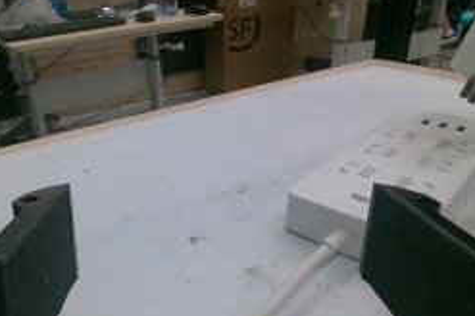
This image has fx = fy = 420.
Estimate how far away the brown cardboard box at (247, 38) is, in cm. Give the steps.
True span ≈ 56.3 cm
Opposite edges: (206, 38), (293, 38)
Apparent span = 293 − 206 = 87 px
Distance = focal length × true span / apparent span = 420 × 56.3 / 87 = 271.8 cm
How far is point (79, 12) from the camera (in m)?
1.71
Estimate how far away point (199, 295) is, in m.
0.24
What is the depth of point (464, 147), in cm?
32.3
